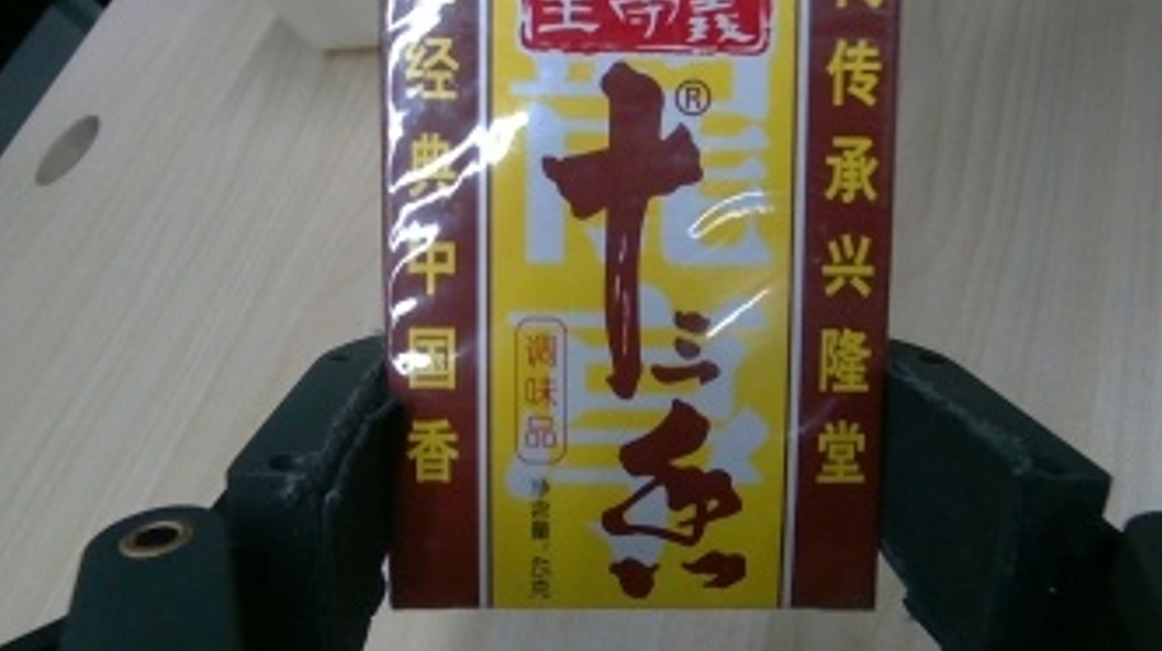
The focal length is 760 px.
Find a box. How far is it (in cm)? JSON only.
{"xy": [638, 68], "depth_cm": 8.1}
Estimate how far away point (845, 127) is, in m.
0.082
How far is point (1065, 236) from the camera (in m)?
0.164
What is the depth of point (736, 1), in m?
0.080
